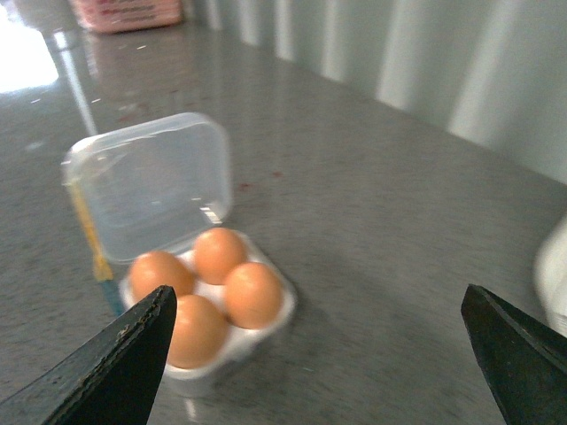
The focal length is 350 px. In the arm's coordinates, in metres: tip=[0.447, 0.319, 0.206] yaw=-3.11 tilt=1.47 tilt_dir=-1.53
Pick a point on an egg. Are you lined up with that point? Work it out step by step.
Egg: at (252, 287)
Where the gripper would land if lowered vertically: below the image
Error right in the image ~ -0.027 m
Error up in the image ~ 0.089 m
Image right, in the arm's axes = (cos(yaw), sin(yaw)) = (cos(-3.11), sin(-3.11)) = (-1.000, -0.032)
Image up, in the arm's axes = (-sin(yaw), cos(yaw)) = (0.032, -1.000)
Move = error right * image right + error up * image up = -0.027 * (-1.000, -0.032) + 0.089 * (0.032, -1.000) = (0.030, -0.088) m
Goal = tip + move = (0.447, 0.319) + (0.030, -0.088) = (0.477, 0.231) m
Distance to move = sqrt(0.030**2 + (-0.088)**2) = 0.093 m
Lined up (within 0.02 m)? 0.093 >= 0.02, so no
